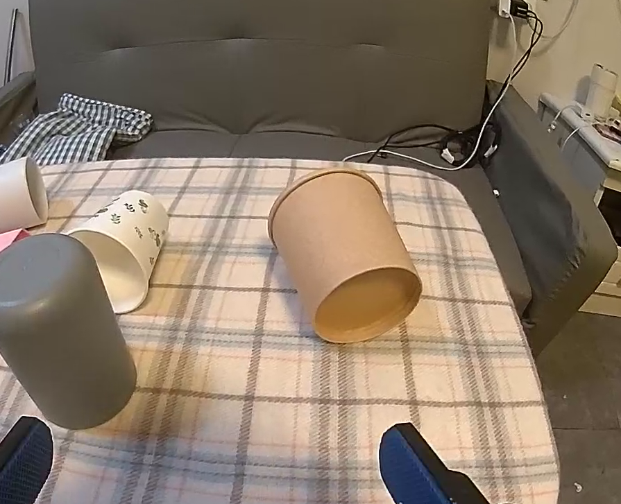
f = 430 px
depth order the spot at (35, 359) vs the spot at (480, 149) - farther: spot at (480, 149)
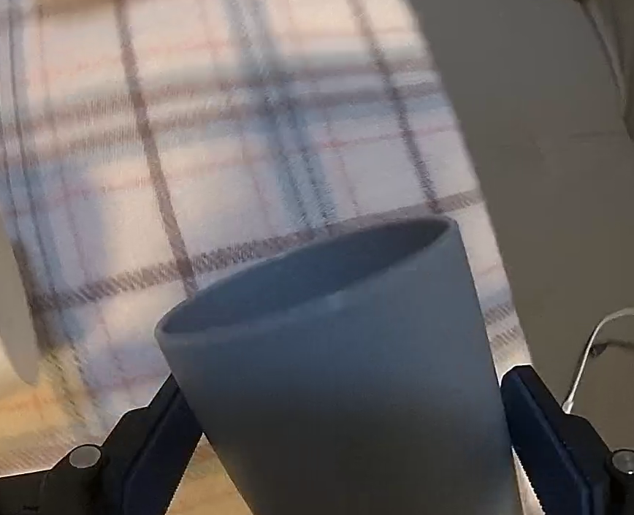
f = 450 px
depth order the spot at (510, 435) vs the spot at (519, 287) - farther: spot at (519, 287)
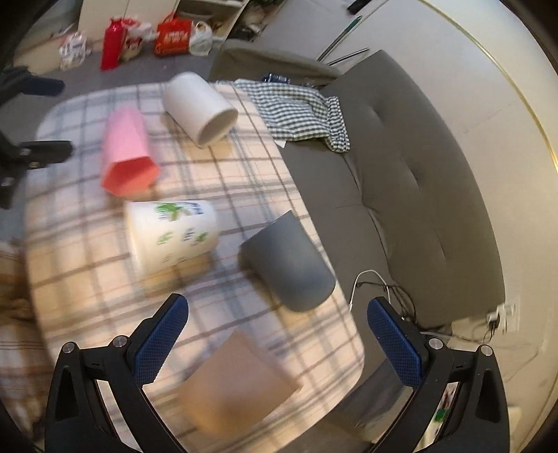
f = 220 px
depth order the spot at (396, 396) vs the spot at (214, 113) - farther: spot at (396, 396)
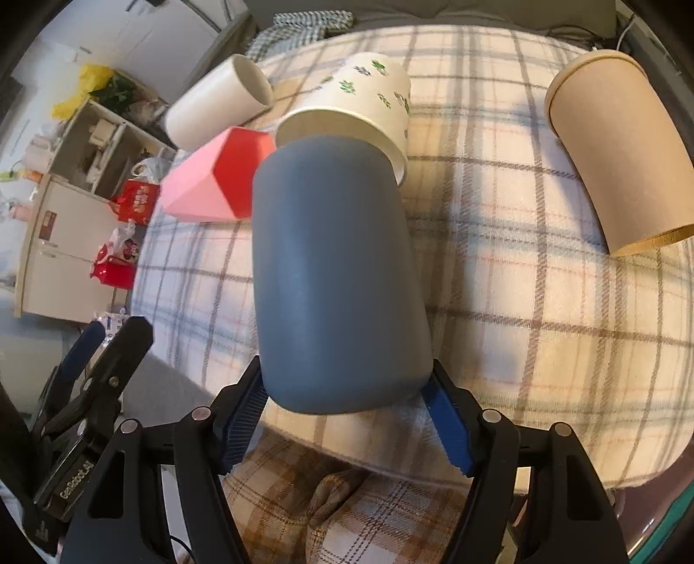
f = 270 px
depth order the spot at (185, 215) vs the spot at (122, 371) - farther: spot at (185, 215)
